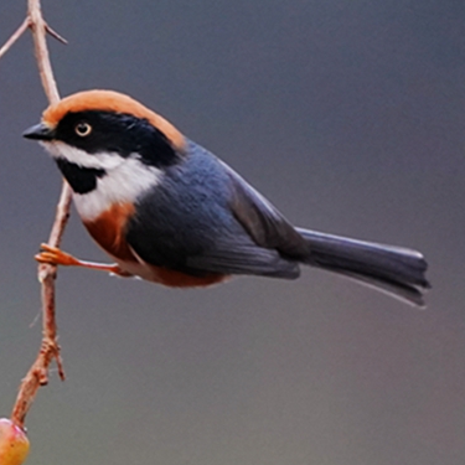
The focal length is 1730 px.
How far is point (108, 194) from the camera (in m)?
0.437
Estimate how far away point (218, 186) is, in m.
0.453
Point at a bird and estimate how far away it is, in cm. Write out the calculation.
Position in the image: (187, 205)
Edges: (24, 134), (422, 301)
Span in the image = √((422 − 24)² + (301 − 134)²) = 432 px
Physical span ≈ 11.1 cm
Depth = focal length × physical span ÷ span in the image = 1730 × 11.1 ÷ 432 = 44.5 cm
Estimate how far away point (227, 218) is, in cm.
45.3
